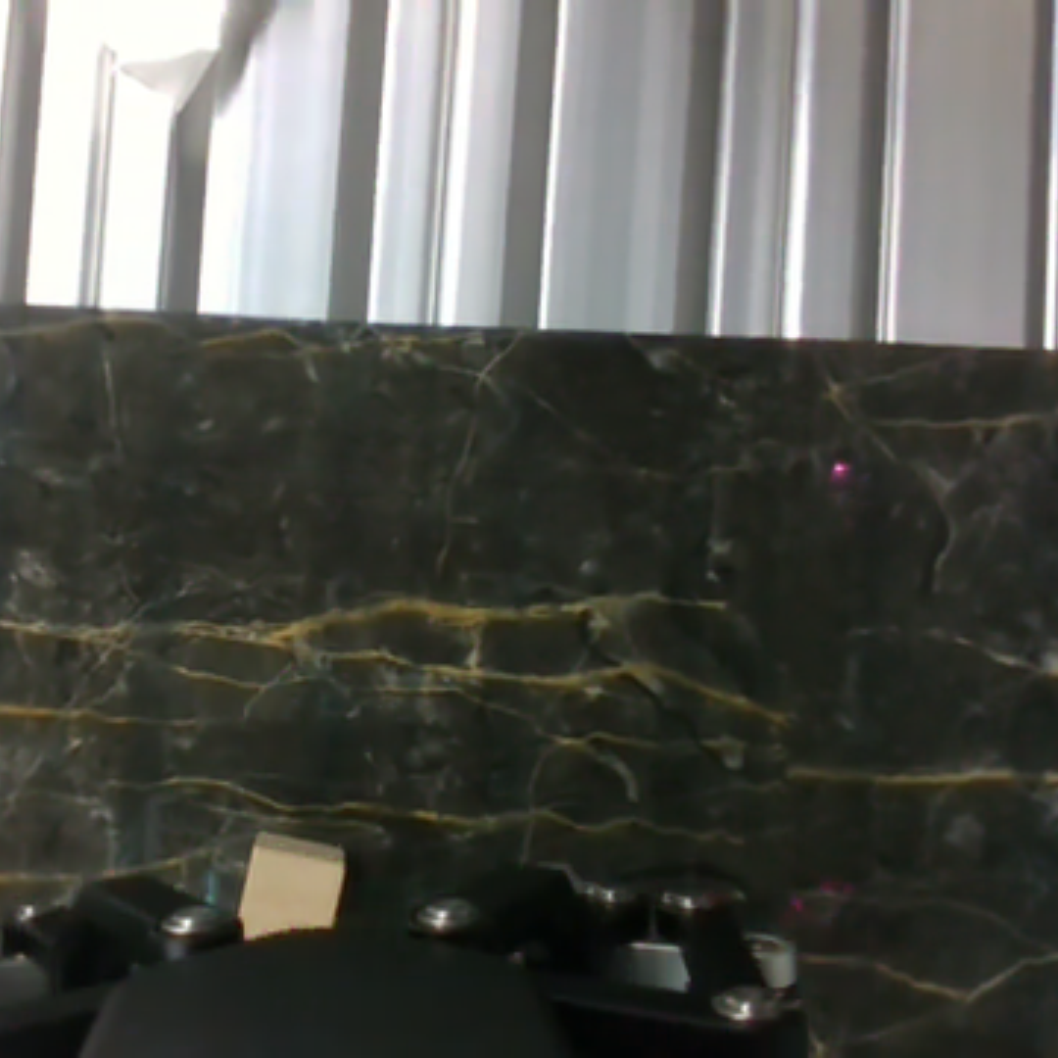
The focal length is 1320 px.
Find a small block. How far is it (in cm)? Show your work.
Location: (289, 880)
Endpoints: (246, 883), (338, 901)
Size in the image = sqrt((338 - 246)^2 + (901 - 883)^2) = 94 px
Actual size: about 2.0 cm
Depth = focal length * actual size / size in the image = 1320 * 2.0 / 94 = 28.1 cm
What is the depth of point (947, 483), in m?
0.292
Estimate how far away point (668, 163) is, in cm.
30.1
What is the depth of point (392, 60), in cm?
30.6
